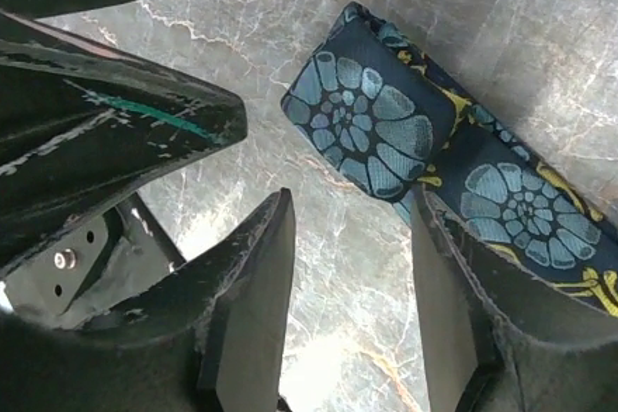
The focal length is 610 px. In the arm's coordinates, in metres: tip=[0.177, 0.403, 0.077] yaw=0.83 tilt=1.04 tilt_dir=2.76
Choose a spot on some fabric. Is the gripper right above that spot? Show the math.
Fabric: pixel (392, 120)
Spot straight below the gripper: (455, 194)
Offset right in the picture ≈ -0.003 m
Offset up in the picture ≈ 0.022 m
Picture right, in the arm's axes = (cos(yaw), sin(yaw)) = (cos(0.83), sin(0.83)) = (0.675, 0.738)
Picture up, in the arm's axes = (-sin(yaw), cos(yaw)) = (-0.738, 0.675)
Move = offset right · picture right + offset up · picture up = -0.003 · (0.675, 0.738) + 0.022 · (-0.738, 0.675) = (-0.018, 0.013) m
Goal = tip + move = (0.177, 0.403) + (-0.018, 0.013) = (0.159, 0.416) m
Distance to move = √((-0.018)² + 0.013²) = 0.022 m
Lined up (within 0.02 m)? 0.022 ≥ 0.02, so no
